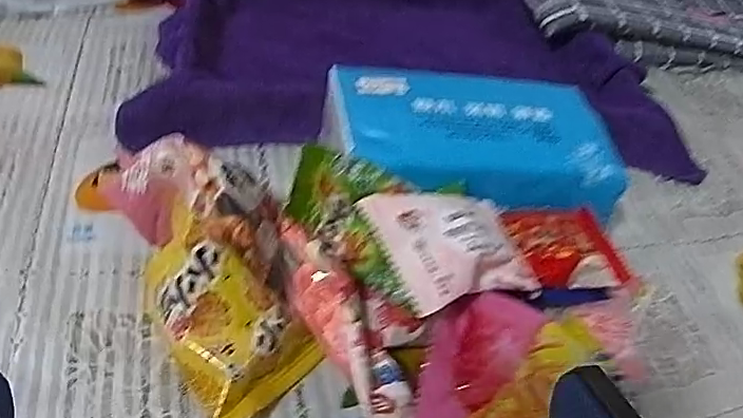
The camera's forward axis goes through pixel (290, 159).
Along the camera axes (x forward, y right, z down), how far is the yellow packet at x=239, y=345 from the camera in each direction? Give signed values in m.
Answer:
(0.246, -0.016, 0.062)
